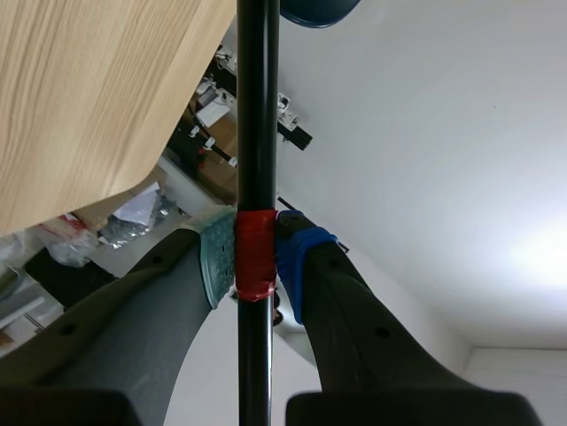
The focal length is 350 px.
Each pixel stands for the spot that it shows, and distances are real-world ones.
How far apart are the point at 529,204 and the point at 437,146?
0.44 metres

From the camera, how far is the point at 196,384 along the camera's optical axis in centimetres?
219.9

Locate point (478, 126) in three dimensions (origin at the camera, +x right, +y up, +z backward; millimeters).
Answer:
(715, 318, -1295)

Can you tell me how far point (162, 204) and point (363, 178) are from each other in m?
1.19

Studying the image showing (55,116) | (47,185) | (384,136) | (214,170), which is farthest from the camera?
(214,170)

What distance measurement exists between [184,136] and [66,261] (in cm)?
99.4

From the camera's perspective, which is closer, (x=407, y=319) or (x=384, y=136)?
(x=384, y=136)

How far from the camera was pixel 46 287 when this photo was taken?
1988 mm

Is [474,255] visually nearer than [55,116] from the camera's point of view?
No

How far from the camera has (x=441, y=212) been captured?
1739 mm

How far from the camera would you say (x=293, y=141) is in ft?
5.61

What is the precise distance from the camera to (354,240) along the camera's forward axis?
8.032 ft

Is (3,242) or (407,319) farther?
(407,319)

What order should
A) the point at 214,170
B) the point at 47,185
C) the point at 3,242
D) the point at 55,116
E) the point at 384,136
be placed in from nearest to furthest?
the point at 55,116 → the point at 47,185 → the point at 384,136 → the point at 3,242 → the point at 214,170

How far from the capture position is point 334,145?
186.2 centimetres

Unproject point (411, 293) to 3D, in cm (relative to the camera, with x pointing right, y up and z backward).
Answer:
(88.4, -59.3, -249.5)

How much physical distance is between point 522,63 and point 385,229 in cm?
121.3

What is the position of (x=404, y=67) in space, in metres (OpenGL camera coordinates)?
(0.437, 0.542, -1.306)

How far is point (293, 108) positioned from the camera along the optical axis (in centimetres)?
183.7

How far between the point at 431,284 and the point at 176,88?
87.95 inches

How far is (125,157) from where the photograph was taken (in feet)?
1.32

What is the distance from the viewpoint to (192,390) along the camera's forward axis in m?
2.19

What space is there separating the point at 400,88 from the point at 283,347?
176.3cm
